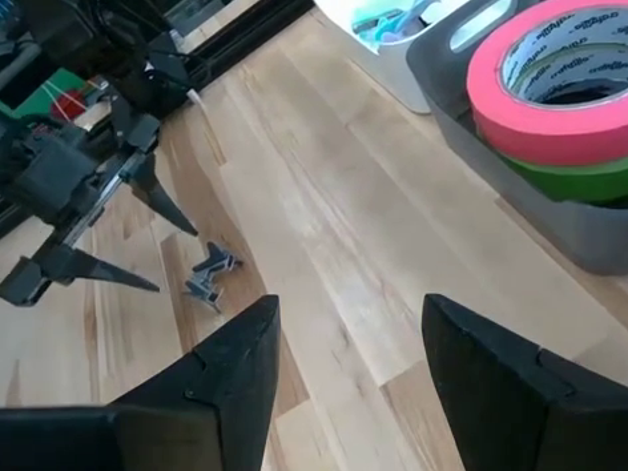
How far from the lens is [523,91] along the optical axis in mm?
280

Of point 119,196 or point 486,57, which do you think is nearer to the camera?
point 486,57

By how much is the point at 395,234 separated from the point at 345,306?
0.067 metres

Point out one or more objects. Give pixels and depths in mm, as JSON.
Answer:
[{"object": "green roll", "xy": [612, 180], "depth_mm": 225}, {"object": "pink tape roll", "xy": [588, 64], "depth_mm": 275}]

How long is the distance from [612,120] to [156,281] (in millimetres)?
380

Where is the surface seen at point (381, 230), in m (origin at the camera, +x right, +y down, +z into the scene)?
(0.052, -0.004, 0.333)

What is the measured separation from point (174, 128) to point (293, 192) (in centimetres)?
24.9

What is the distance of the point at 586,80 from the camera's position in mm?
284

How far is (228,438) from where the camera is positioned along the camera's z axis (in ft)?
0.209

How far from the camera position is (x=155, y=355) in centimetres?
36.9

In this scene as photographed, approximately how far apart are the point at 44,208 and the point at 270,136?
228mm

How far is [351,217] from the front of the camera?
35.3 centimetres

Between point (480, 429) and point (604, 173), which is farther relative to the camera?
point (604, 173)

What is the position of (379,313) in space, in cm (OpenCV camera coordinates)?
(4.5, 5.4, 29.7)

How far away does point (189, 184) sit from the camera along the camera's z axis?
48.1 centimetres

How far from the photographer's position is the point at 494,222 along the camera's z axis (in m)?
0.295

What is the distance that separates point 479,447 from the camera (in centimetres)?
7.8

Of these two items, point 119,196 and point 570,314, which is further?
point 119,196
